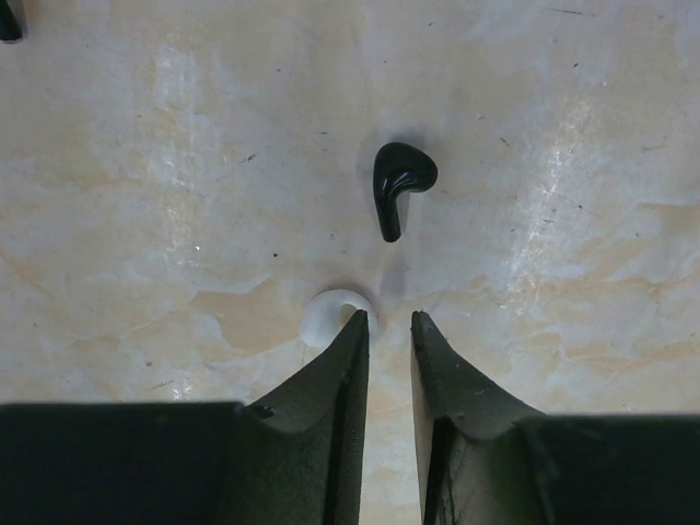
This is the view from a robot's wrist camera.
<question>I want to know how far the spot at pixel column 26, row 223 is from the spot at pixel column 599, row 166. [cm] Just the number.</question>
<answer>18.2</answer>
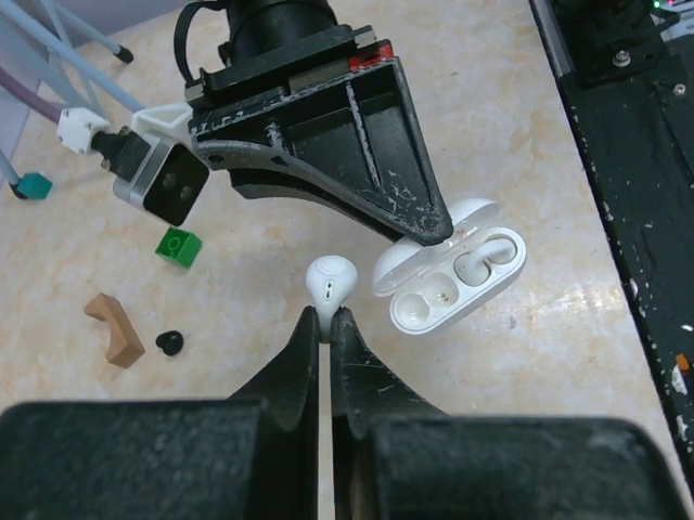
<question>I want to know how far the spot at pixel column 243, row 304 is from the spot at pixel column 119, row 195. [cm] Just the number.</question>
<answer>20.2</answer>
